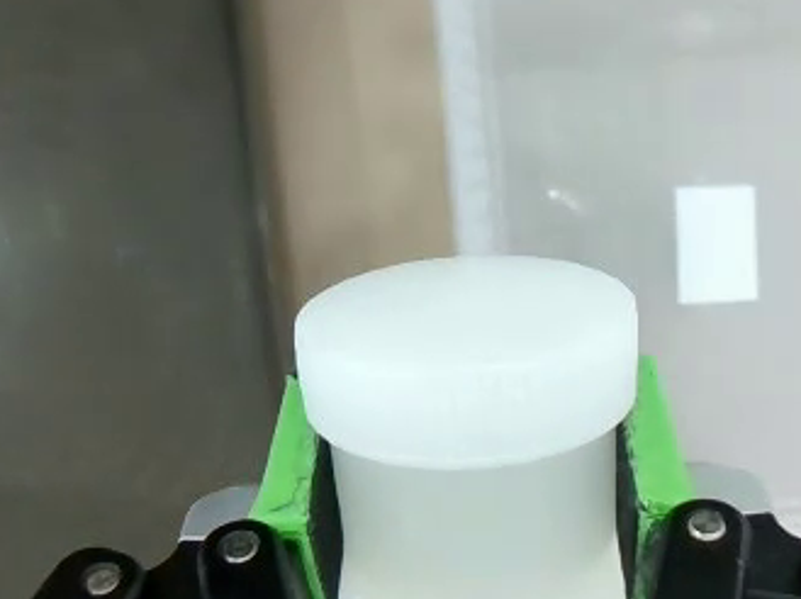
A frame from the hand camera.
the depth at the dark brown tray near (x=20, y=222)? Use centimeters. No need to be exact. ~38 centimeters
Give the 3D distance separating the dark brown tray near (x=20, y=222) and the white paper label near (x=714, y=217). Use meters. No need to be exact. ~0.32 meters
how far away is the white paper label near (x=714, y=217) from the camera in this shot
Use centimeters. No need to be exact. ~38 centimeters
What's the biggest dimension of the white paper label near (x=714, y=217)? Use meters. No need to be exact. ~0.05 meters
